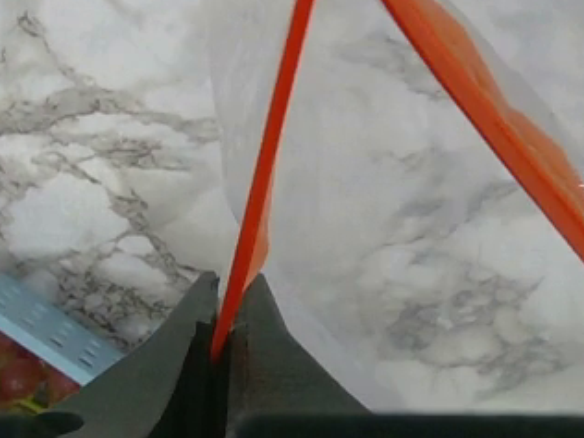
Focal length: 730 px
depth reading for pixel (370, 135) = 36.8 centimetres
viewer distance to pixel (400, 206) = 37.3 centimetres
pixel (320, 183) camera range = 36.7 centimetres
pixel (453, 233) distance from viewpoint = 37.8 centimetres
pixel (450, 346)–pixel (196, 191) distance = 15.5 centimetres
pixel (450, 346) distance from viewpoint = 38.4 centimetres
